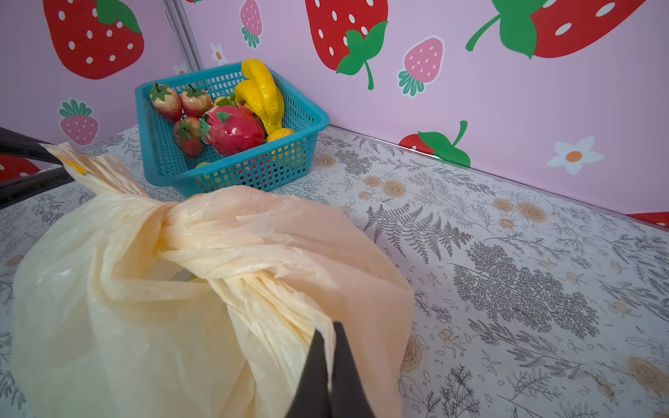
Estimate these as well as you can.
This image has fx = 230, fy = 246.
<question>Find the real distance, not the image one, between the surface at (314, 392) and the surface at (504, 59). Give it in cm. Number only.</question>
<answer>47.5</answer>
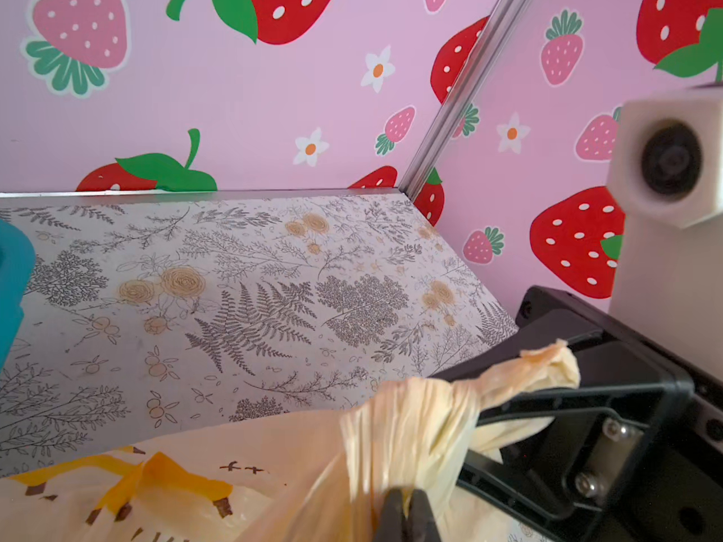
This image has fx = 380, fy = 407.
<question>Find the real distance, not the image one, between the surface at (468, 319) and the surface at (4, 78). Give it in cm. Number only.</question>
<answer>55.7</answer>
